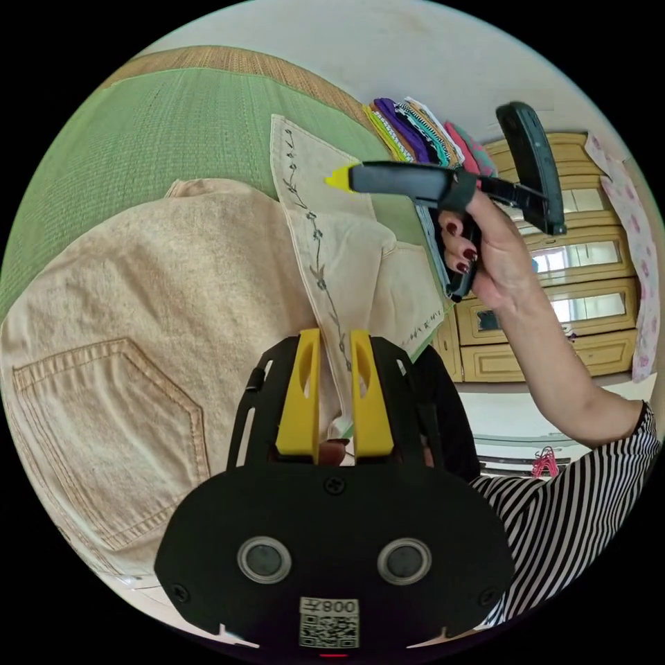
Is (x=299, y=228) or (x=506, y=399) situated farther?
(x=506, y=399)

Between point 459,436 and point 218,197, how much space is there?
0.59m

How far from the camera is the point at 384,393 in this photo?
0.08 metres

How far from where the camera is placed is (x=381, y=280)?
0.34 metres

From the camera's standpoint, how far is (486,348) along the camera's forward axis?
4.484 ft

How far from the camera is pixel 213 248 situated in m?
0.15

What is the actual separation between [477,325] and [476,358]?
30.5cm

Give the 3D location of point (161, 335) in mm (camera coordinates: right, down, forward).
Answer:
(-141, -3, 119)

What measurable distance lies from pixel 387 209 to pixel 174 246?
0.47m

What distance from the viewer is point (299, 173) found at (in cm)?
22.0

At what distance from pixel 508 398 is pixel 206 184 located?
2100 millimetres

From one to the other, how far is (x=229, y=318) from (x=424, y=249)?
63.7 centimetres

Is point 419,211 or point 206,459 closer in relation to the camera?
point 206,459

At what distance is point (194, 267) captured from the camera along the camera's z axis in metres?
0.13

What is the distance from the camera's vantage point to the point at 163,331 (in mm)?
120

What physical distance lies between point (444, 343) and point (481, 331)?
0.36m

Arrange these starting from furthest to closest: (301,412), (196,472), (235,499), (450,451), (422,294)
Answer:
(422,294) → (450,451) → (196,472) → (301,412) → (235,499)

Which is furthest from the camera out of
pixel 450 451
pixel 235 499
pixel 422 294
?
pixel 422 294

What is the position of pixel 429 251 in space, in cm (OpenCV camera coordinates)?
(33.5, -31.7, 62.2)

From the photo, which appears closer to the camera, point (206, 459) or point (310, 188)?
point (206, 459)

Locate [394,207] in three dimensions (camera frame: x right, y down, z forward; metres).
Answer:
(0.159, -0.365, 0.457)

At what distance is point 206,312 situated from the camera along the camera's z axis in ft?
0.46

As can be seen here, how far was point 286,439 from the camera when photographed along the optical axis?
6.5 cm
